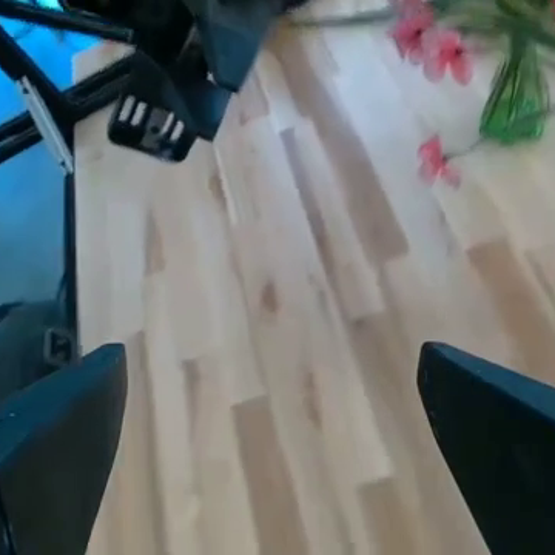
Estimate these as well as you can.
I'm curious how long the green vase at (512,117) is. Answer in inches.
Roughly 3.6 in.
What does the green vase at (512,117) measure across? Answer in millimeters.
Roughly 53 mm.
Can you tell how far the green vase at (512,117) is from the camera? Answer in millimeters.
Roughly 478 mm.
